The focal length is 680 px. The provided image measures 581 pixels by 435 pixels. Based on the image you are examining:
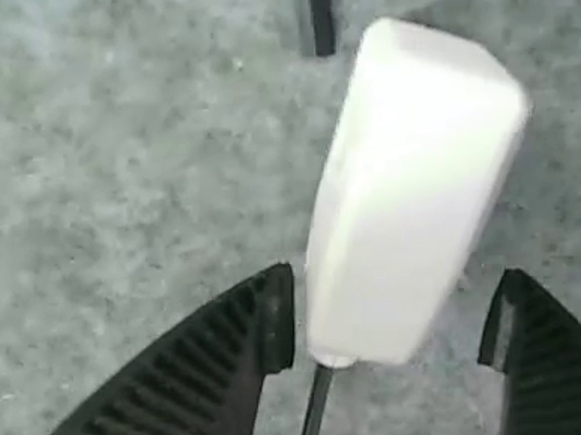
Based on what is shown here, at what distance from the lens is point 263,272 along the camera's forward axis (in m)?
0.125

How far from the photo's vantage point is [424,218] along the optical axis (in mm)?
97

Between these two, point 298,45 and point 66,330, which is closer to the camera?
point 298,45

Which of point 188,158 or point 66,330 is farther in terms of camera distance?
point 66,330

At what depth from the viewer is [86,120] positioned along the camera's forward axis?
12.3 centimetres

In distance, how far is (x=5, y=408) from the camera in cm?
15.6

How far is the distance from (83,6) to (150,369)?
6.0 centimetres

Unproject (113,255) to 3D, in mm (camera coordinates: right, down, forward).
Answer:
(-34, 7, 135)

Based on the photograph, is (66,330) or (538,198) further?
(66,330)

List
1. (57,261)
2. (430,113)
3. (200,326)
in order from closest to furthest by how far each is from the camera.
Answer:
(430,113) < (200,326) < (57,261)

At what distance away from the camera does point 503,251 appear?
128 mm

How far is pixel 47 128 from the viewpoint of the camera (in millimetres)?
124

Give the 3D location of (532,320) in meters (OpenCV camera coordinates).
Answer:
(0.039, 0.017, 0.108)

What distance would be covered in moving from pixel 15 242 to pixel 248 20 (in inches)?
2.49

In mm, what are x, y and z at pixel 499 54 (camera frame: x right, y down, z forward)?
(35, -27, 110)

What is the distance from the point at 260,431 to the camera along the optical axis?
0.153 metres

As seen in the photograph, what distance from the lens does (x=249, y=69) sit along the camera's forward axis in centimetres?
11.6

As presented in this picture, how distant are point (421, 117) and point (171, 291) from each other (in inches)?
2.74

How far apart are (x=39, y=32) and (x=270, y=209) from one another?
0.162 ft

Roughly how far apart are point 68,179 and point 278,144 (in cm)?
3.9

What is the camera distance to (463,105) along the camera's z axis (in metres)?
0.088

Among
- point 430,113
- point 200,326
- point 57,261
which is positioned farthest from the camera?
point 57,261

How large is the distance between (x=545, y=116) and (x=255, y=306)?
0.197 ft
